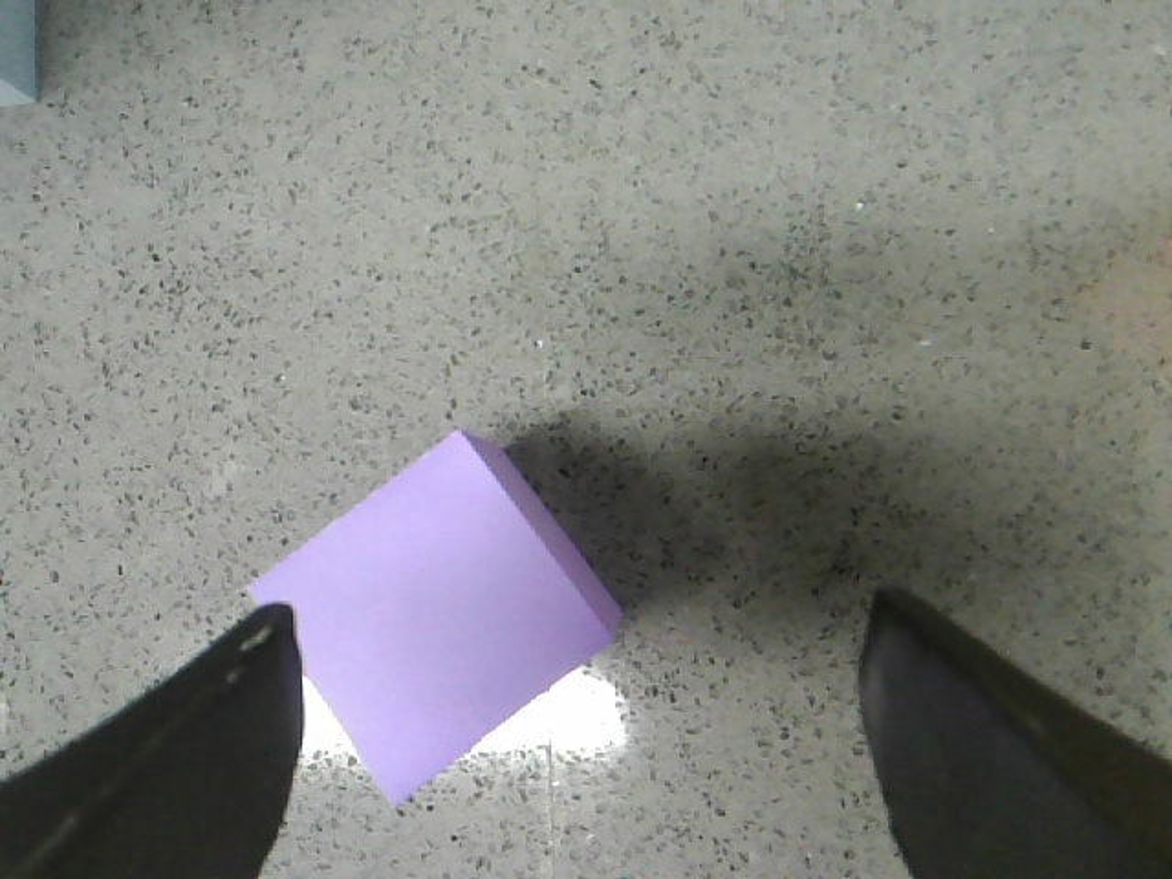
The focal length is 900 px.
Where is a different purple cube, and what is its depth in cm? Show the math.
Position in the image: (434, 608)
Opposite edges: (356, 506), (514, 715)
Size in the image = sqrt((514 - 356)^2 + (715 - 506)^2) = 262 px
Physical size ≈ 5.8 cm
Depth = focal length * physical size / size in the image = 900 * 5.8 / 262 = 19.9 cm
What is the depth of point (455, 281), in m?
0.27
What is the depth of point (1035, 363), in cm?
25.5
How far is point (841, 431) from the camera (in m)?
0.26
